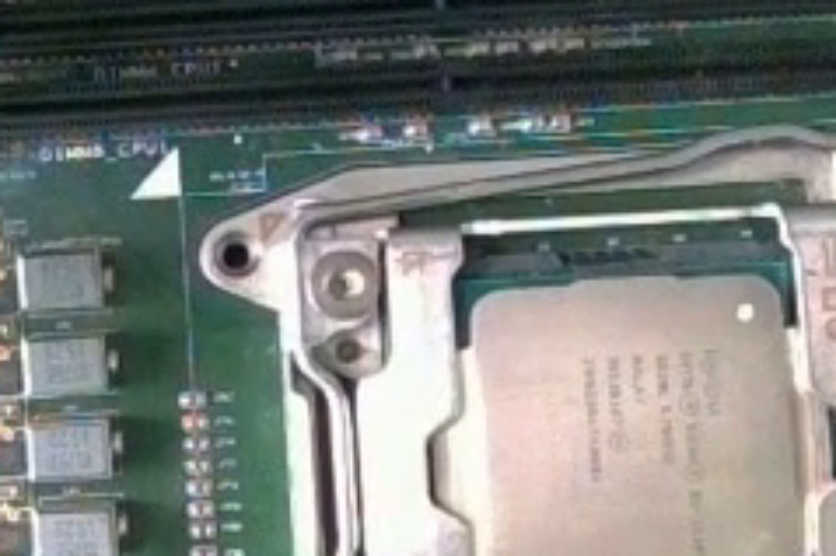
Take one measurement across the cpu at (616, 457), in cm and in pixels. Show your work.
Actual span ≈ 4.4 cm
Edge pixels: (435, 468), (798, 448)
Span in pixels = √((798 - 435)² + (468 - 448)²) = 364 px
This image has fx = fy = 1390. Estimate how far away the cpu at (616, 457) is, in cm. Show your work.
Distance from the camera = focal length × actual span / span in pixels = 1390 × 4.4 / 364 = 16.8 cm
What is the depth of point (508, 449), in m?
0.167
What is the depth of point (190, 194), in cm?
17.5
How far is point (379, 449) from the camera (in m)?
0.168
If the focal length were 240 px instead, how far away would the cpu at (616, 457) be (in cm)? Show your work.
Distance from the camera = focal length × actual span / span in pixels = 240 × 4.4 / 364 = 2.9 cm
